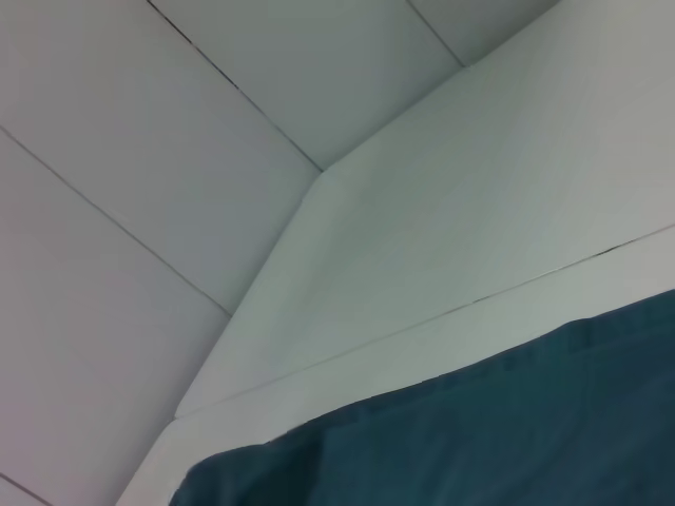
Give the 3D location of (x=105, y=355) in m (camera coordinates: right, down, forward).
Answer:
(-0.346, 0.146, 0.939)

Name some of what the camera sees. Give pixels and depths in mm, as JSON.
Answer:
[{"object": "shirt", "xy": [475, 431], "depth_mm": 410}]

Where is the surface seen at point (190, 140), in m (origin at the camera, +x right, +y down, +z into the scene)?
(-0.268, -0.202, 1.123)

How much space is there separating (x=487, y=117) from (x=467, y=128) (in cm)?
3.6

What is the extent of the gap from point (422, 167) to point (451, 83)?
24.4 centimetres

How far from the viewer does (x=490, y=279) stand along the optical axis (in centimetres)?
52.5

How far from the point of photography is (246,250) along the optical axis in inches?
44.73

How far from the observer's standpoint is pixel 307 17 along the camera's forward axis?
3.435ft

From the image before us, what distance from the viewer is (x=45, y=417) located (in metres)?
0.866

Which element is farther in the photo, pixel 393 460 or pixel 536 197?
pixel 536 197

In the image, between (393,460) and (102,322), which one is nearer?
(393,460)

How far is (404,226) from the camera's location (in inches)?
29.66

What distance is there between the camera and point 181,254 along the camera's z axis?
105.8 centimetres

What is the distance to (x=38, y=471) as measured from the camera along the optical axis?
2.762 feet

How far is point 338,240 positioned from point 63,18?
58.1 cm

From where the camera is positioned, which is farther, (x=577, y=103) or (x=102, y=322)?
(x=102, y=322)

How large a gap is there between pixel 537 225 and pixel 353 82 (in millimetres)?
658

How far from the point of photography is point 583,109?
61.3 cm
